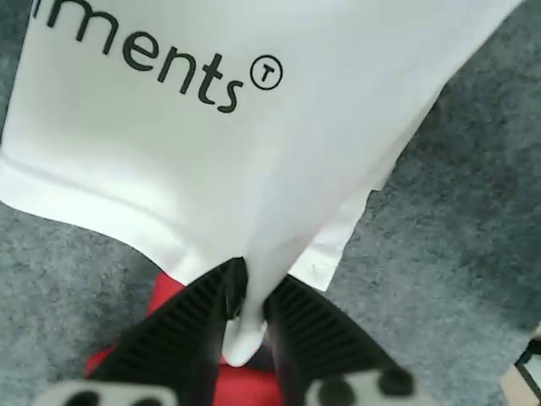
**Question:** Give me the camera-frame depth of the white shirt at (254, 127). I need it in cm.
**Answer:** Maybe 16.3 centimetres.

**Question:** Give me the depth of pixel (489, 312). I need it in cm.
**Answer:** Maybe 21.1 centimetres.

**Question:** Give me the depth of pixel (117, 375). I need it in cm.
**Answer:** Maybe 8.9 centimetres.

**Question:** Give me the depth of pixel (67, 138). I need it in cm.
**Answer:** Maybe 15.6 centimetres.

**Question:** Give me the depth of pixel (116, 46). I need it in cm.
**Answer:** Maybe 14.5 centimetres.

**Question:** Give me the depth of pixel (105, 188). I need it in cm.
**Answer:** Maybe 16.5 centimetres.

